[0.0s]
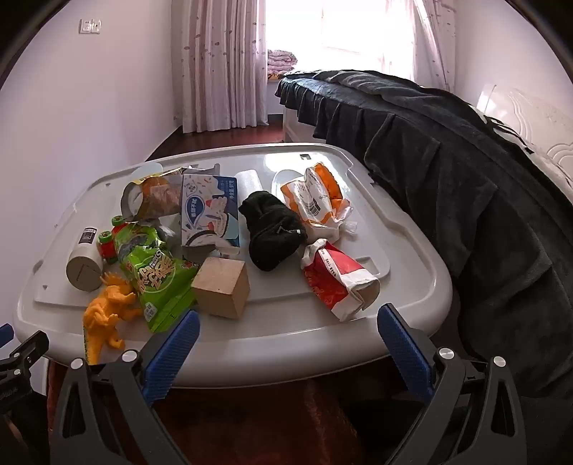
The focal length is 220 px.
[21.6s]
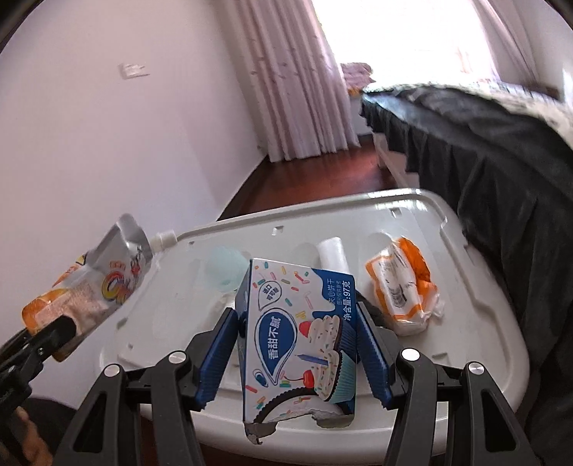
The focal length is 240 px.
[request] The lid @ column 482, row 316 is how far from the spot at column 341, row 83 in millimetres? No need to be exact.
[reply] 2034 mm.
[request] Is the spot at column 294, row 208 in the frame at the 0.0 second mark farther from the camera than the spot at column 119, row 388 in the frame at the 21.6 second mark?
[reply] Yes.
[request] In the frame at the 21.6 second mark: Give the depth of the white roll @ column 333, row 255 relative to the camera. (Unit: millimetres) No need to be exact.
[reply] 337 mm.
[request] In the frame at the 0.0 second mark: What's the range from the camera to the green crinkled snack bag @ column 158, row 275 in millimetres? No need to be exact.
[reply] 161 mm.
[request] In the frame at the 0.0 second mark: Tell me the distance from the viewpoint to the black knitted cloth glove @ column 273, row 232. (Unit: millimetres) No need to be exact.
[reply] 193 mm.
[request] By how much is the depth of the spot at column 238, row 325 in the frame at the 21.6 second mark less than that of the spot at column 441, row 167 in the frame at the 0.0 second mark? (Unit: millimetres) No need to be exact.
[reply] 132 mm.
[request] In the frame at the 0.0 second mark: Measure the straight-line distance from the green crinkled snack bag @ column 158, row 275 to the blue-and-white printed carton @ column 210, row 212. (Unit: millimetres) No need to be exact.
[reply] 73 mm.
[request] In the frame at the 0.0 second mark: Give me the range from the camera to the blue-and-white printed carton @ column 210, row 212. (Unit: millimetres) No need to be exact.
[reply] 184 mm.
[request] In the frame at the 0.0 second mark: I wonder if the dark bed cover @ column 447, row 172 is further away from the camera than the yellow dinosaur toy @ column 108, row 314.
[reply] Yes.
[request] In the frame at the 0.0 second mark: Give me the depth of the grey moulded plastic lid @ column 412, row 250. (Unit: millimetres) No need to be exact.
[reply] 242 mm.
